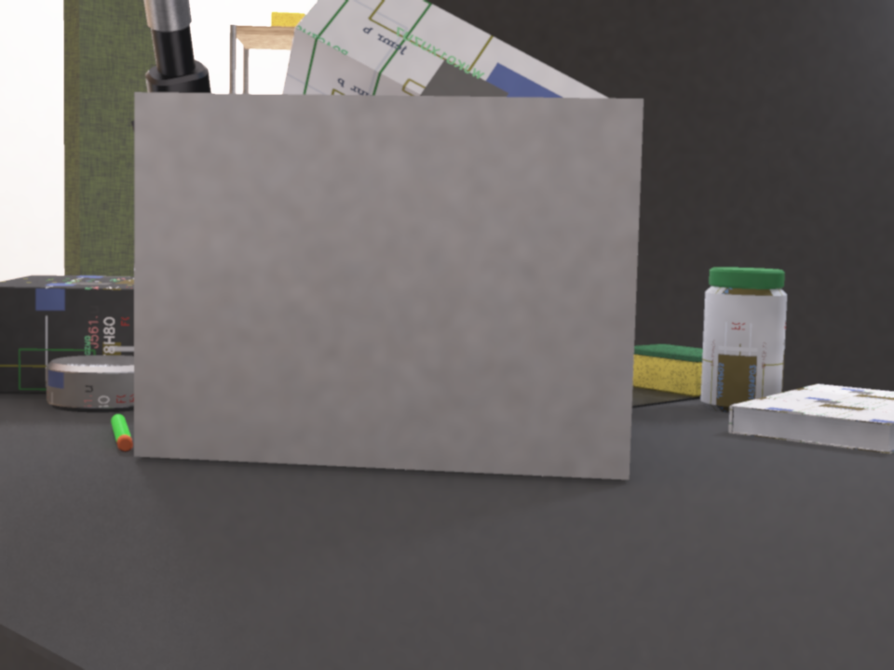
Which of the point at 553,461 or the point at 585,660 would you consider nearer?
the point at 585,660

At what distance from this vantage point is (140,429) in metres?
0.765

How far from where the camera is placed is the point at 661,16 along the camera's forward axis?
1.540 metres

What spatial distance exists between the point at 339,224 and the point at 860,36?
0.843 metres

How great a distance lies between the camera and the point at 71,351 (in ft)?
3.344

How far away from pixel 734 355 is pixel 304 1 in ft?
10.126

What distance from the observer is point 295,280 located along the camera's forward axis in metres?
0.746

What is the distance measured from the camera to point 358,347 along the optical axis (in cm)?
74.5

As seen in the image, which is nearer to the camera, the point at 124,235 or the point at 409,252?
the point at 409,252

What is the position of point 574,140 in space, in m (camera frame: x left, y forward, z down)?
(-0.073, 0.719, -0.112)

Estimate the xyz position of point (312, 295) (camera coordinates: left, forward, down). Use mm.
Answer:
(80, 745, -24)

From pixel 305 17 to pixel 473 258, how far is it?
18.0 cm

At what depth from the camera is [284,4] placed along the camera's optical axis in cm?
383.6

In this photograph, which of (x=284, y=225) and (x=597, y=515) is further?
(x=284, y=225)

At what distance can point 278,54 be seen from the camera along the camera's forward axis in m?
3.849

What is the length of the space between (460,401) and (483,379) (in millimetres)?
19

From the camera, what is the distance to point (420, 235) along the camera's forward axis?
0.735 m

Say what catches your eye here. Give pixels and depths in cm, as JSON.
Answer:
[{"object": "pen", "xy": [121, 433], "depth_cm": 80.6}, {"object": "can", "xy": [91, 383], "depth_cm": 93.8}]
